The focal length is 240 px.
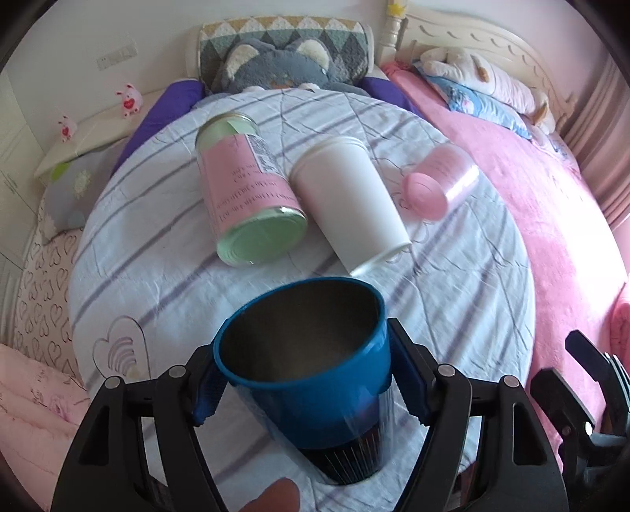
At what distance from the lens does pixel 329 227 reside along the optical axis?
6.80 inches

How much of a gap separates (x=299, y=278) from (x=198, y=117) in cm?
29.1

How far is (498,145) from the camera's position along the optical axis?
24.66 inches

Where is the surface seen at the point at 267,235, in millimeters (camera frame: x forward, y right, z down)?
(163, -29, -16)

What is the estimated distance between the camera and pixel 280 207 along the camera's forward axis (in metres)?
0.15

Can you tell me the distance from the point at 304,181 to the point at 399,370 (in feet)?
0.47

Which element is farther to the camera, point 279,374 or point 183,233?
point 183,233

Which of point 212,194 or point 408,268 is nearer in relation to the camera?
point 212,194

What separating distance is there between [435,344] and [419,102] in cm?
88.5

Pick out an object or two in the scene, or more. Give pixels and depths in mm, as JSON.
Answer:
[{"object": "pink cup", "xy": [441, 185], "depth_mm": 181}, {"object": "blue cup", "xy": [315, 378], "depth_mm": 64}, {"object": "pink-and-green can", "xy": [248, 193], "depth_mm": 146}, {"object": "striped quilt", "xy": [158, 284], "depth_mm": 174}, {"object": "white cup", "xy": [349, 197], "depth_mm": 163}]

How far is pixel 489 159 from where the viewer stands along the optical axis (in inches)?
22.18

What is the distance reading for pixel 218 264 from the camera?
0.19 m

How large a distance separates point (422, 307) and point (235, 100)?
15.04 inches

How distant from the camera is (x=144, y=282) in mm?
173

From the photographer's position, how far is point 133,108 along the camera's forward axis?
0.71 m

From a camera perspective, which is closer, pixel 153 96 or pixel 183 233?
pixel 183 233

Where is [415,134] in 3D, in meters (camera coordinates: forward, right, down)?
(0.299, 0.155, -0.183)

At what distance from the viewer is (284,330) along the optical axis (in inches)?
4.39
